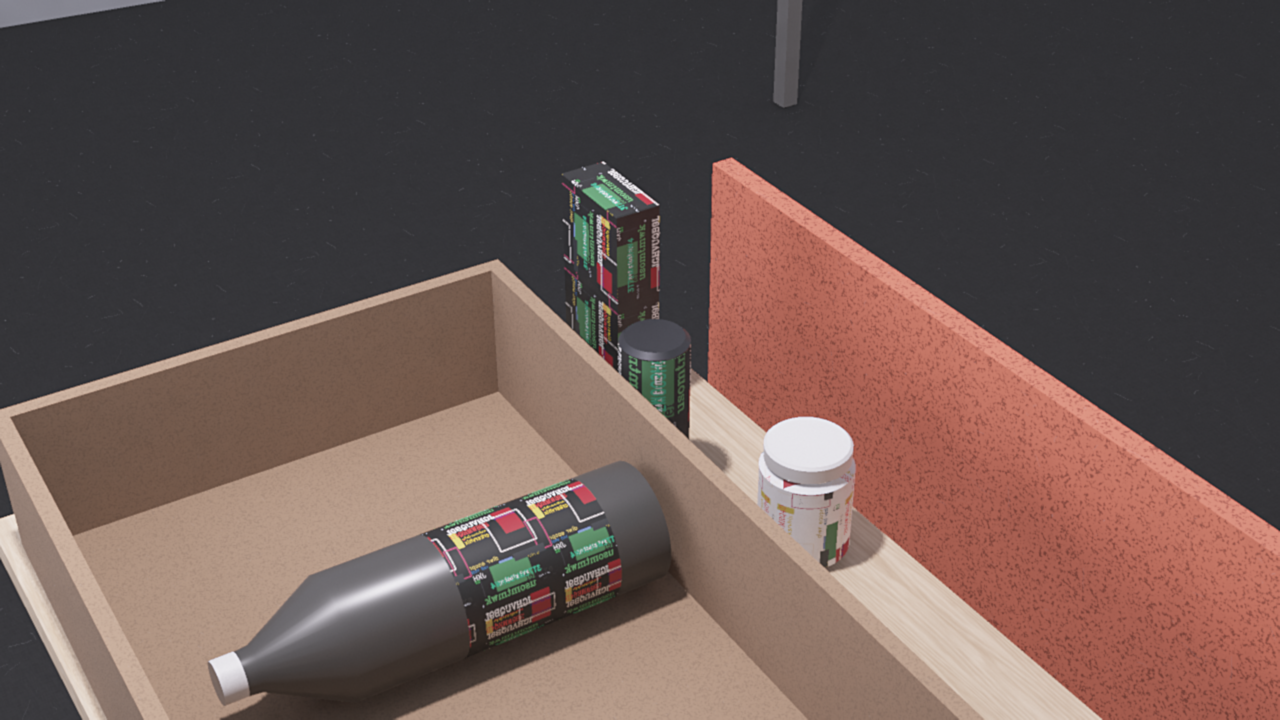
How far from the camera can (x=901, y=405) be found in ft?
4.63

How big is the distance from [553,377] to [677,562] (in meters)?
0.19

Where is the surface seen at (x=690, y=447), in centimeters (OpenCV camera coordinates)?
(3.4, 5.9, 118.3)

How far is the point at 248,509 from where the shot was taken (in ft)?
4.31

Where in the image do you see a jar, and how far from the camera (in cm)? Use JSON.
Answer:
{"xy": [809, 484], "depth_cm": 121.3}

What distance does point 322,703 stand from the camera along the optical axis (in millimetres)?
1147

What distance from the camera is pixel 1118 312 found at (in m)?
2.77

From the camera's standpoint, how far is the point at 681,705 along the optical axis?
114.4 cm

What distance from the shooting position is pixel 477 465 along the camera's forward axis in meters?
1.36

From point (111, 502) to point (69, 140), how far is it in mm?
2162

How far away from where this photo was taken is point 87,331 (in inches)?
107.62

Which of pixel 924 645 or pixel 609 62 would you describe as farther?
pixel 609 62

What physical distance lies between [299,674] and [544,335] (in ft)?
1.12

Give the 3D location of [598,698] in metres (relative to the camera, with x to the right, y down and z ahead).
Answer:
(-0.027, 0.223, 1.150)

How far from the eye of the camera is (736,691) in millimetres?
1155

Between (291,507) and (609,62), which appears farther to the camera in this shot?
(609,62)

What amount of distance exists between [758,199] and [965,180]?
171.5 centimetres

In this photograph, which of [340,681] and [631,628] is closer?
[340,681]
